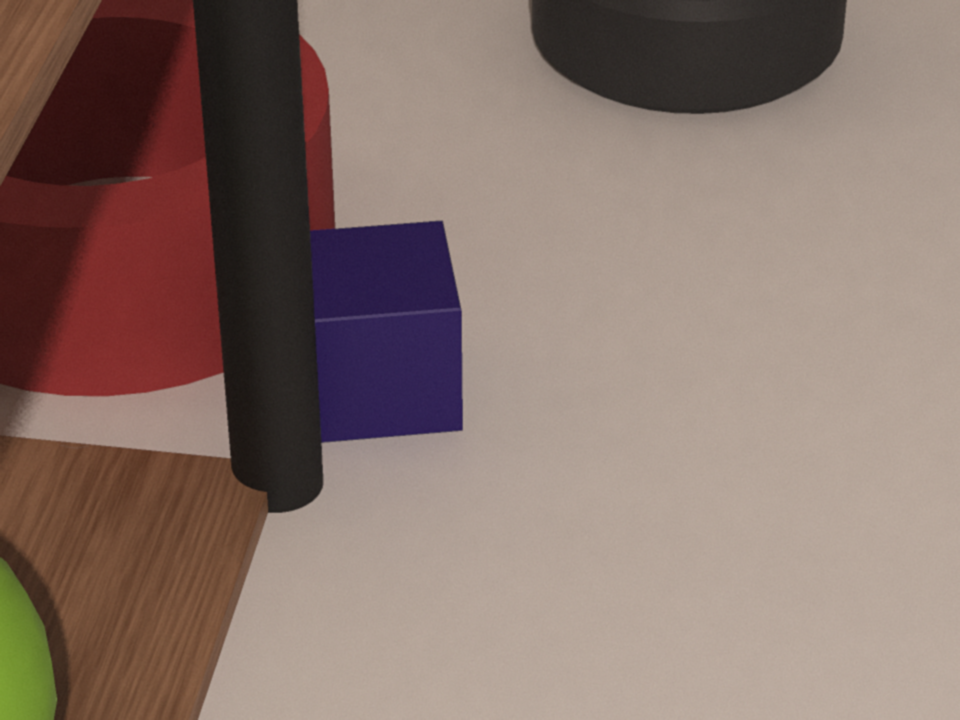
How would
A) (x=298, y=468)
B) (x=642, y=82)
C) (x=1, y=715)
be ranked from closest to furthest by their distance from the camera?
(x=1, y=715), (x=298, y=468), (x=642, y=82)

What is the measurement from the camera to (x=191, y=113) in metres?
0.66

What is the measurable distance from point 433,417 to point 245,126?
10.6 cm

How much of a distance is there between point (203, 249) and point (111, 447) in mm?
50

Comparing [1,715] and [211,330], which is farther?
[211,330]

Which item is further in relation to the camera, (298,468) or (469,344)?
(469,344)

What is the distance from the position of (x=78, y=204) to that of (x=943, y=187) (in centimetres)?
22.9

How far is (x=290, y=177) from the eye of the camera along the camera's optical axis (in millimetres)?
520

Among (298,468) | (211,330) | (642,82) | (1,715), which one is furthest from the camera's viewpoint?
(642,82)

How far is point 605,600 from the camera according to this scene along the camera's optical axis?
54.8cm

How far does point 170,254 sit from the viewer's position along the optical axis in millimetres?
584

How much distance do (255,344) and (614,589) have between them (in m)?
0.09

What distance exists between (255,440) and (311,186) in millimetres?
78

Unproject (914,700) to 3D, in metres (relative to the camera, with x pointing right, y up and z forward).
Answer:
(0.088, -0.069, 0.524)

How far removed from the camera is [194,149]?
667mm

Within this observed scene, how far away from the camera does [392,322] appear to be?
0.57 metres

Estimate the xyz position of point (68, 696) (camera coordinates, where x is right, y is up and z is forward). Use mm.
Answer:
(-83, -67, 518)

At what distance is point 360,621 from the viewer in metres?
0.54

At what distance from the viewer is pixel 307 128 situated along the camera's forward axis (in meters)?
0.61

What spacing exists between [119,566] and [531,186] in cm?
17.7

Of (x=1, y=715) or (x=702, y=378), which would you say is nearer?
(x=1, y=715)

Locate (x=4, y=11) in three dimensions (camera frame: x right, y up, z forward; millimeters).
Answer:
(-72, 53, 392)

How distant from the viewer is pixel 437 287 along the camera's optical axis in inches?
22.75
